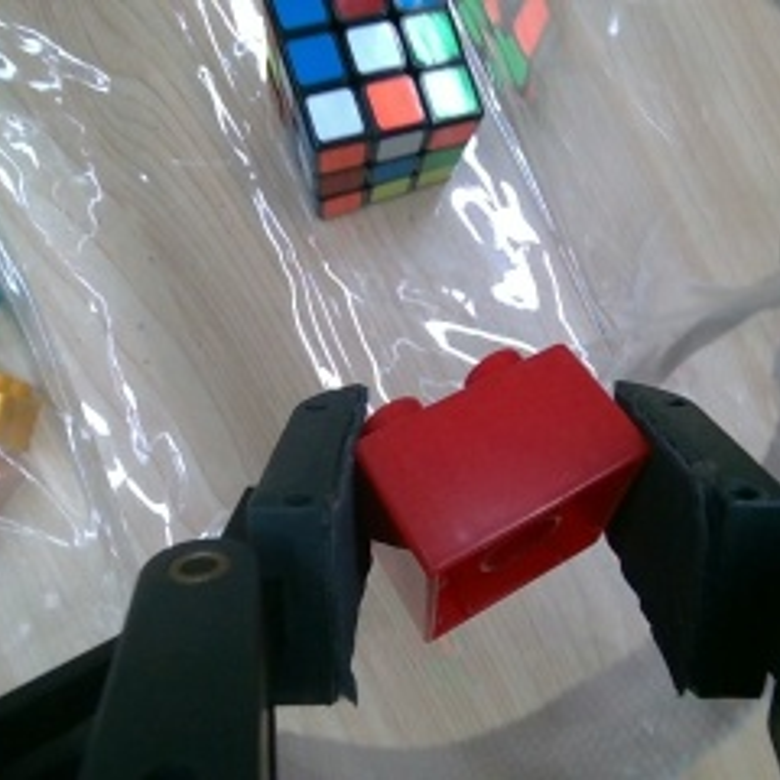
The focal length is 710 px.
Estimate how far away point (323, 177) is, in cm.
22.9
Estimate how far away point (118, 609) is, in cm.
24.0
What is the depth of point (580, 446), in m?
0.089
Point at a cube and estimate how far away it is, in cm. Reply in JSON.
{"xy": [495, 469], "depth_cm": 8.7}
